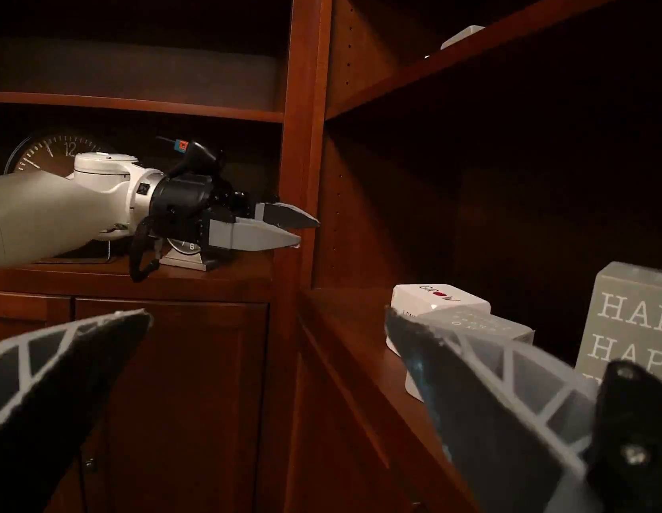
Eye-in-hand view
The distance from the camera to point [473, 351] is 8.6 centimeters.
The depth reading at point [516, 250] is 61.1 centimeters.
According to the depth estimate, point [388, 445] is 34.2 centimeters from the camera.
